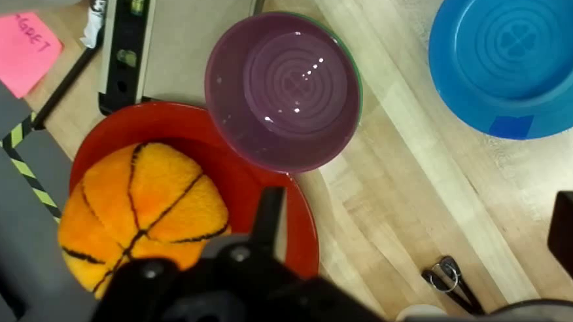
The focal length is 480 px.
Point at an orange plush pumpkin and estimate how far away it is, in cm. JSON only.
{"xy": [144, 209], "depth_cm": 37.1}
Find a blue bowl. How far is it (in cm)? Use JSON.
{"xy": [530, 49], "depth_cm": 34.2}
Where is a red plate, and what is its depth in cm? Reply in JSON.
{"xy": [176, 124], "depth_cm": 42.0}
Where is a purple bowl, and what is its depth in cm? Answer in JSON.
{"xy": [283, 82], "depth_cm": 39.2}
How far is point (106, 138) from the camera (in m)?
0.44
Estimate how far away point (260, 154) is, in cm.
37.9
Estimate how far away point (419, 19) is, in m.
0.36
